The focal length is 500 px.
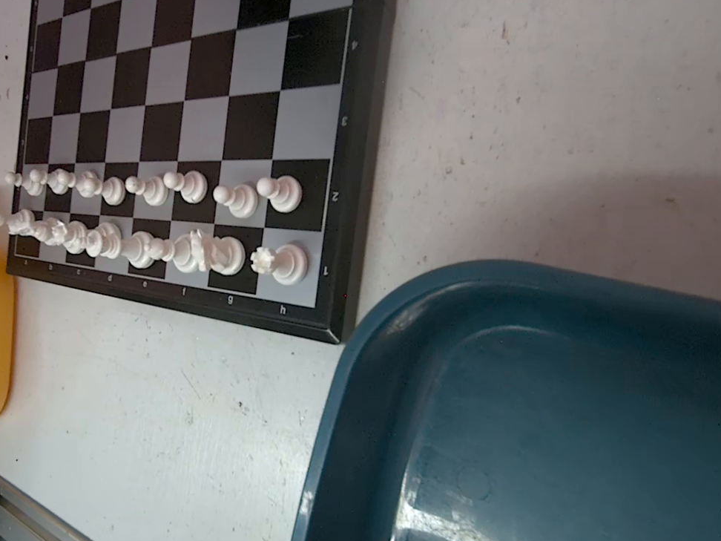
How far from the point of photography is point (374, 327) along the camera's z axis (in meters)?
0.17

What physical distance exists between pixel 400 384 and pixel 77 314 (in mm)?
240

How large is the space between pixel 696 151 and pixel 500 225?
0.06m

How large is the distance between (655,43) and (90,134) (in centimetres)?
29.0

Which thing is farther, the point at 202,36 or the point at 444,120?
the point at 202,36

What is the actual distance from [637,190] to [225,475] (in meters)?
0.22

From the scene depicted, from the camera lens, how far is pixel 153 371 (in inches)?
11.34

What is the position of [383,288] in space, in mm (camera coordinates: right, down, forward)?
(7, 8, 239)

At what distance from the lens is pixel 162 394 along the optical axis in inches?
11.20

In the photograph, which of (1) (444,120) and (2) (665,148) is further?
(1) (444,120)

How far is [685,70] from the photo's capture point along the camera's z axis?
206 mm

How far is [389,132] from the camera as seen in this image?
243 mm

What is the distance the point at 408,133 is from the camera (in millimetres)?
240

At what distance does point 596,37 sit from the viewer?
216 millimetres

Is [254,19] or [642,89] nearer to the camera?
[642,89]

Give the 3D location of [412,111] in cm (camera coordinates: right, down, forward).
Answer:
(2.0, -6.7, 23.9)

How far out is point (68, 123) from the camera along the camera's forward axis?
0.31 meters

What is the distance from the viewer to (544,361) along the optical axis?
210mm

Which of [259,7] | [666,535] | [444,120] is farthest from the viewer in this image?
[259,7]

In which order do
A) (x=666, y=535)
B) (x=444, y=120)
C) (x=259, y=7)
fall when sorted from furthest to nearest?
(x=259, y=7), (x=444, y=120), (x=666, y=535)

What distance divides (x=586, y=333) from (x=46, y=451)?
13.75 inches

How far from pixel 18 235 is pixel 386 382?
0.979 ft

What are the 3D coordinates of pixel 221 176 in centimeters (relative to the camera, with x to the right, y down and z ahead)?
(-7.5, -4.7, 25.8)
